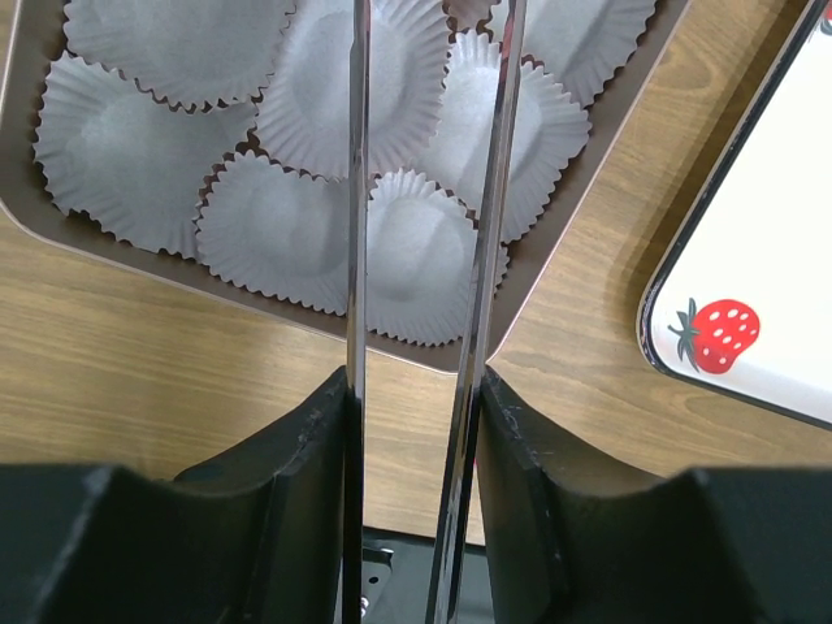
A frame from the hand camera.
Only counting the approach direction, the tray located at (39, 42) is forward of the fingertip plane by 9.0 cm.
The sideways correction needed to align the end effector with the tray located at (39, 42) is 12.0 cm to the left.
